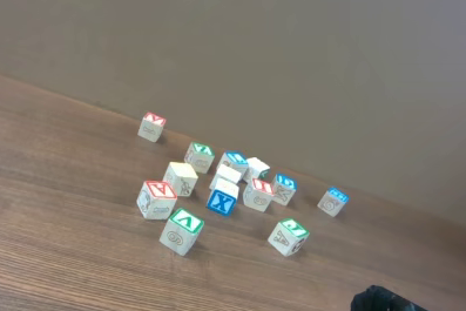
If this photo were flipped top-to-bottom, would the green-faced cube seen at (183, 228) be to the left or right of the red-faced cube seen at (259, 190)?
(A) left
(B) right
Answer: (A) left
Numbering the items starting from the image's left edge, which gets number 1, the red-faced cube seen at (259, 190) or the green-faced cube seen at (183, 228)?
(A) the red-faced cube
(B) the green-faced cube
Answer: (B) the green-faced cube
